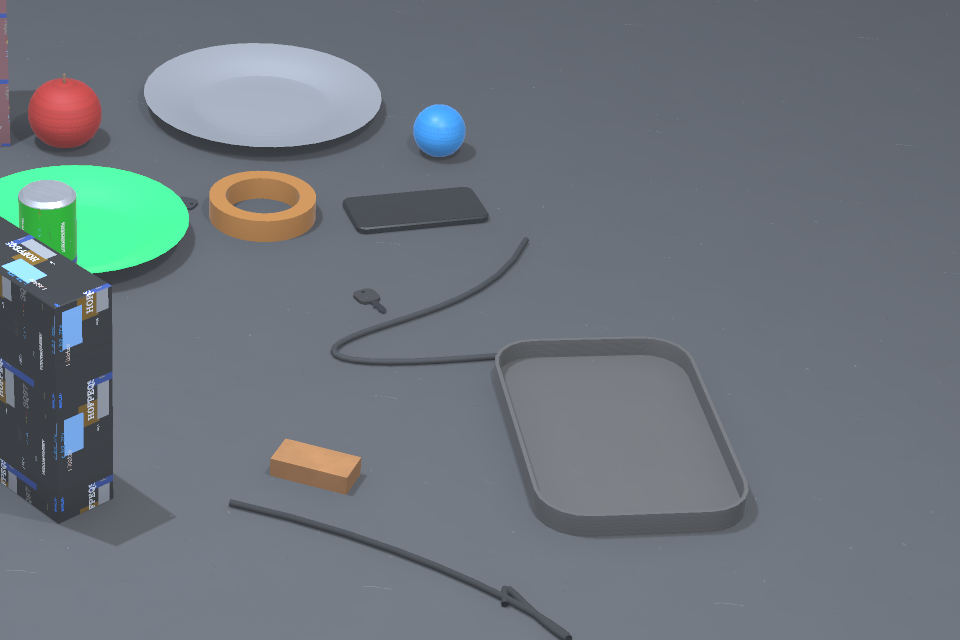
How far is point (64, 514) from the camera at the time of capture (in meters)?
2.095

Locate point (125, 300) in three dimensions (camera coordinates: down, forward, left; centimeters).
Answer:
(-1.9, 241.4, 34.1)

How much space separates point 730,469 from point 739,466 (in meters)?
0.021

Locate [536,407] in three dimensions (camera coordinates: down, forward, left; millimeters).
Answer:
(80, 2296, -52)

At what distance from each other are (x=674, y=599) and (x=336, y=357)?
1.482 ft

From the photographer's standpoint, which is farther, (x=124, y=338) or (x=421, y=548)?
(x=124, y=338)

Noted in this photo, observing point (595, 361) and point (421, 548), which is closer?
point (421, 548)

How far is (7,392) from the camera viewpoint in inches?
81.97

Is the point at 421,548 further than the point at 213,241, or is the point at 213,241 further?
the point at 213,241

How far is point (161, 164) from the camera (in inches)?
104.72

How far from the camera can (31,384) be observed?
2.050 metres

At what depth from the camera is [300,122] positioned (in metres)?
2.759

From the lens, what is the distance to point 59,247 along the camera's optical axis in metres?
2.316

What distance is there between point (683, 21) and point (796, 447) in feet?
3.075

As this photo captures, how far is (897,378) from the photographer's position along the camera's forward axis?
7.842 ft

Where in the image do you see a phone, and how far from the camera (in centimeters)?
[415,210], 259.4 centimeters

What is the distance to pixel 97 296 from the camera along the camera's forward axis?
201.7 centimetres

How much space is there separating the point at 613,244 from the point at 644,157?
206 mm
